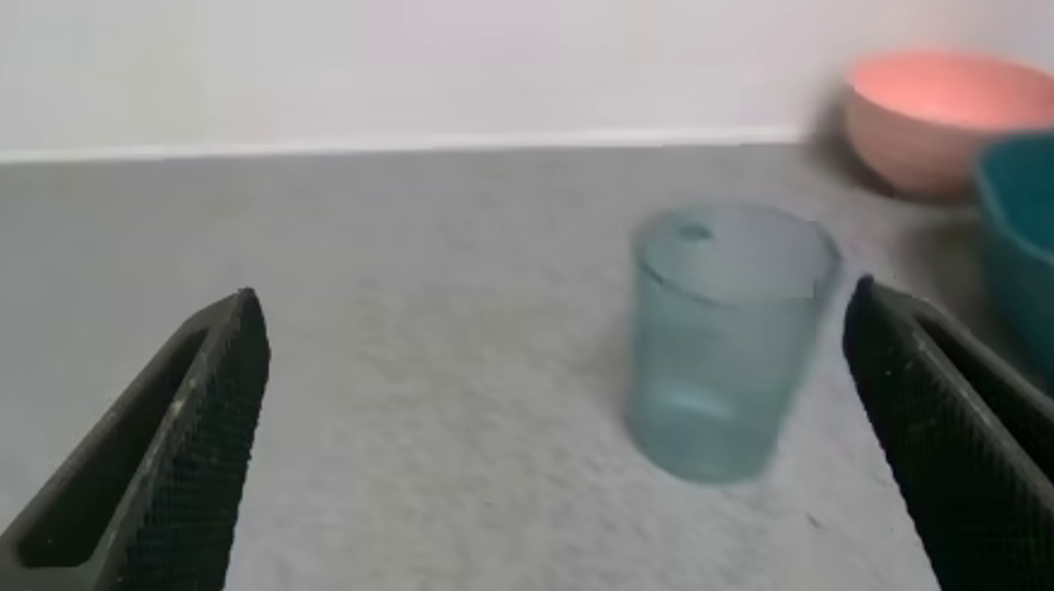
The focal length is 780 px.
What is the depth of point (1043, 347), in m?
0.39
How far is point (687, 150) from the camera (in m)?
0.65
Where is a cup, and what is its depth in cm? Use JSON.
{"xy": [726, 344], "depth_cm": 31.5}
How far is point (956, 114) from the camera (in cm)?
59.5
